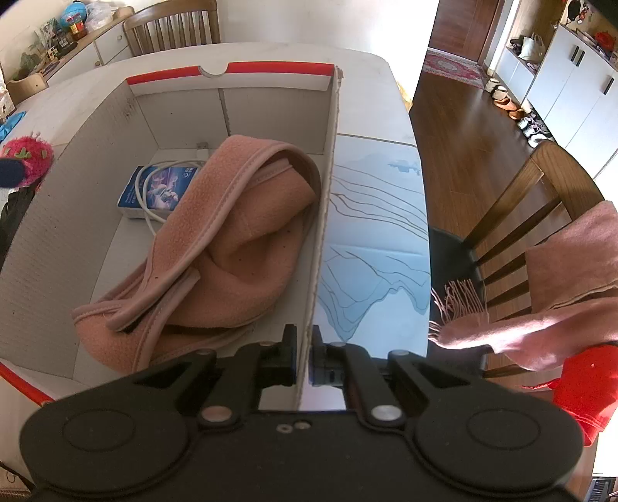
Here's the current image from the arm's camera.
Query: For the log: distance between point 297,199 and point 169,98? Give it in mm. No need to be exact. Don't use digits.
Result: One hundred seventy-five millimetres.
Query: Where in the image can you see a pink fleece cloth?
Result: 232,247
Query: Where along the depth axis is point 276,49, counting from the camera? Give it in mm. No need to be exact. Don't use digits.
Result: Four hundred thirteen millimetres.
Query: The cardboard box at 70,216 to point 488,186, how far? Give it in mm. No need to be exact. Don't use digits.
Result: One thousand six hundred thirty-two millimetres.
